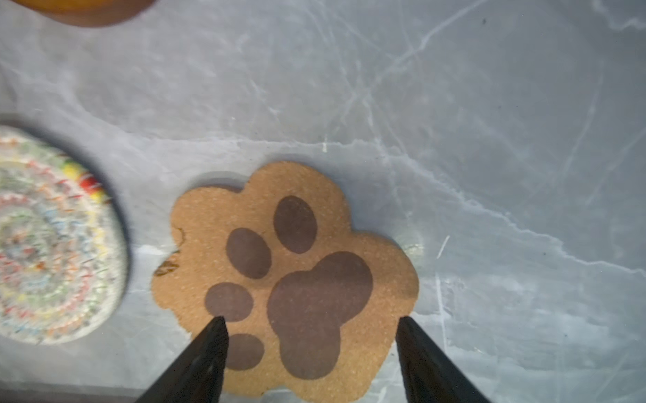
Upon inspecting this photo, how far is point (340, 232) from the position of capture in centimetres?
10.6

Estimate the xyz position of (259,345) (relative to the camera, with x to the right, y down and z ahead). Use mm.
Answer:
(-32, 68, 119)

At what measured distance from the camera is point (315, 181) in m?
0.10

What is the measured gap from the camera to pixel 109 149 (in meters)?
0.11

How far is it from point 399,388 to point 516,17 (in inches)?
6.71

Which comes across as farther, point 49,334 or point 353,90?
point 49,334

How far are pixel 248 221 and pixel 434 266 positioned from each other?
0.09 meters

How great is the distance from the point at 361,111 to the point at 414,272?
72 mm

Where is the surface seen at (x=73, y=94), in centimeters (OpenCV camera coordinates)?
(-11.7, -4.7, 10.4)

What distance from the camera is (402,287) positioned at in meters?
0.11

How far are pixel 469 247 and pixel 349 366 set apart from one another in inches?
3.17

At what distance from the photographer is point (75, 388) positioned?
13.7cm

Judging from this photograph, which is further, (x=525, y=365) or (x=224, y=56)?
(x=525, y=365)

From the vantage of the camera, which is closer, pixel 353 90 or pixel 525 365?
pixel 353 90

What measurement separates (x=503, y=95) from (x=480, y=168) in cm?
2.9

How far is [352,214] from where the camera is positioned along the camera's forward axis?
110 millimetres

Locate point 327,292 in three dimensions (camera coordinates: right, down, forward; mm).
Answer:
(2, 40, 112)

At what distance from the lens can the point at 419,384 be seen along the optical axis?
8.2 cm

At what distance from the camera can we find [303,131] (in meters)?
0.10

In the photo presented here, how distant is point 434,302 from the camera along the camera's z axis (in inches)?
4.63

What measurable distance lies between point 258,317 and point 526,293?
12.9 cm
